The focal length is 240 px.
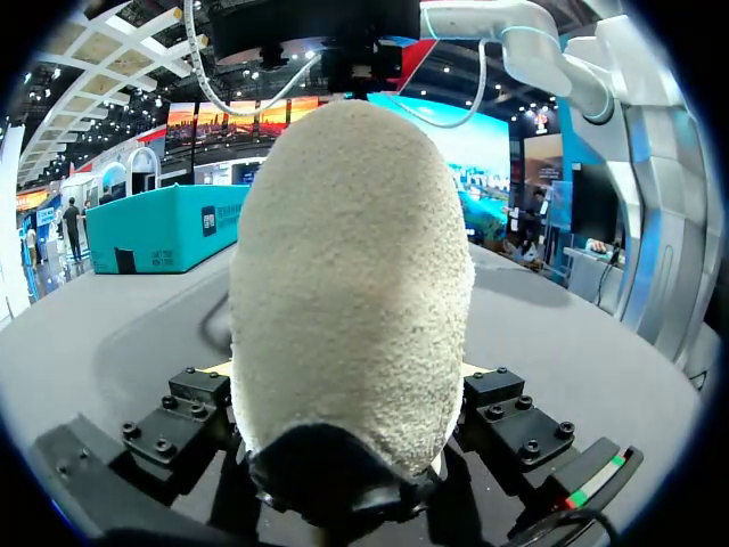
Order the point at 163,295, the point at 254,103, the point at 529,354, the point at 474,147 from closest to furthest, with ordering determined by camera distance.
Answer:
the point at 529,354 → the point at 163,295 → the point at 474,147 → the point at 254,103

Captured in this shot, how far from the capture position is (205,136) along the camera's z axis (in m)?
4.02

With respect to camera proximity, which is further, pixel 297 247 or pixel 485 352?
pixel 485 352

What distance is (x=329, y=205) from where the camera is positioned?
0.05 metres

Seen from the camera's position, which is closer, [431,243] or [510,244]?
[431,243]

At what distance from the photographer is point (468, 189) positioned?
298.9 cm

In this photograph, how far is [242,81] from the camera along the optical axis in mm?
3701

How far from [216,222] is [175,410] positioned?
46.4 centimetres

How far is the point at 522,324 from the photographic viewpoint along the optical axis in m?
0.20

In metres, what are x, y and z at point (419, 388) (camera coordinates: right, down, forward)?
(0.015, 0.028, 0.051)

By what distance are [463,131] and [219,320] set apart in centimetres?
359.4

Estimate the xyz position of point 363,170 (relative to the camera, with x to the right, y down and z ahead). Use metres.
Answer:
(0.002, -0.024, 0.053)

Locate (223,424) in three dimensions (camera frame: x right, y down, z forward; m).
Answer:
(-0.046, 0.054, 0.063)

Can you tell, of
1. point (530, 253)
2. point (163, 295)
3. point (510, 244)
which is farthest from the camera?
point (510, 244)

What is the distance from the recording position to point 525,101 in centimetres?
286.2

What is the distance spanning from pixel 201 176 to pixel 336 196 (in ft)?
19.22

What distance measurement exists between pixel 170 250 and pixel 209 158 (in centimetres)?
550.2

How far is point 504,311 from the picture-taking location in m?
0.23

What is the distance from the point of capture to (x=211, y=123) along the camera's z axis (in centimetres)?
396.1

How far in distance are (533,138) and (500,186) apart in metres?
1.57

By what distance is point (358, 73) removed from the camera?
135mm

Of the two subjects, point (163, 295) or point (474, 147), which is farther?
point (474, 147)
